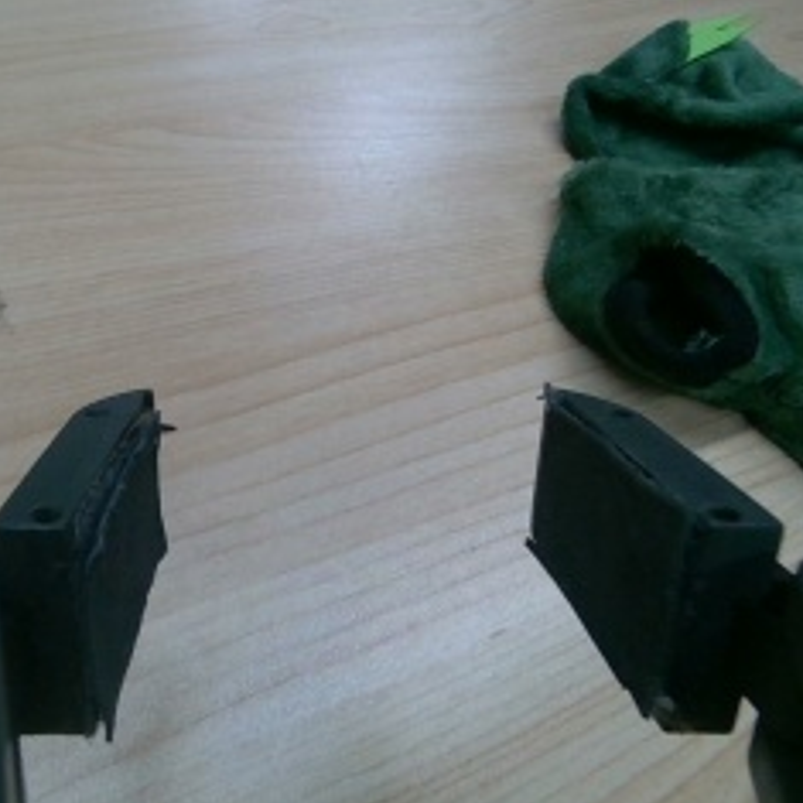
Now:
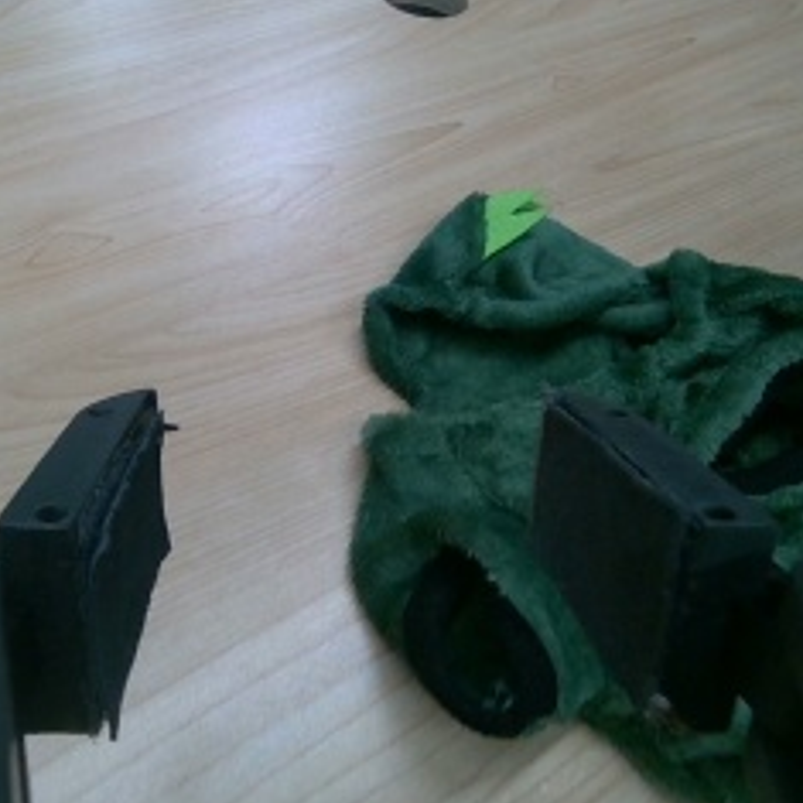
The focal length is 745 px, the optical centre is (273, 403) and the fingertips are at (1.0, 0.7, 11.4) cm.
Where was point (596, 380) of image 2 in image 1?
[783, 177]
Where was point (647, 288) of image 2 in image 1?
out of view
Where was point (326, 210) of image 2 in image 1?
[527, 30]
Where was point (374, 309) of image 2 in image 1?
[576, 93]
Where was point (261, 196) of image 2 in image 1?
[464, 12]
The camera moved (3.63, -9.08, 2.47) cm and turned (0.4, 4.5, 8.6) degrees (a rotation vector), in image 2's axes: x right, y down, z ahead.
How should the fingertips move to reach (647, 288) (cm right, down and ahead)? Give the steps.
Same point in image 1: out of view, so can't triangulate
Depth by eye ≈ 25.3 cm
Right of the camera = (x − centre x) × depth ÷ focal length = (647 − 273) × 25.3 ÷ 745 = 12.7 cm
Down from the camera = (y − centre y) × depth ÷ focal length = (288 − 403) × 25.3 ÷ 745 = -3.9 cm
From the fingertips = (right, down, depth) − fingertips = (12.7, -3.9, 25.3) − (1.0, 0.7, 11.4) = (11.7, -4.6, 13.9) cm
Would closing now pinch that exact spot? no
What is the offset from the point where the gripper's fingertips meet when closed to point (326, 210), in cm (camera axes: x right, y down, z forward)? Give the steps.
Same point in image 1: (527, 30)
Lens distortion: small
With the camera's turn undone = (527, 30) rotated by (-0.4, -4.5, -8.6) degrees = (406, 15)
Disparity in y = 15 − 210 = -195 px
Pixels from centre = 15 − 403 = -388 px
Depth = (focal length × move down − pixels from centre × move ahead) ÷ disparity = (745 × (-9.08) − (-388) × 2.47) ÷ (-195) = (-6764.6 − (-958.36)) ÷ (-195) = -5806.24 ÷ (-195) = 29.8 cm
Right of the camera = (x − centre x) × depth ÷ focal length = (326 − 273) × 29.8 ÷ 745 = 2.1 cm
Down from the camera = (y − centre y) × depth ÷ focal length = (210 − 403) × 29.8 ÷ 745 = -7.7 cm
From the fingertips = (right, down, depth) − fingertips = (2.1, -7.7, 29.8) − (1.0, 0.7, 11.4) = (1.1, -8.4, 18.4) cm
Would closing now pinch that exact spot? no
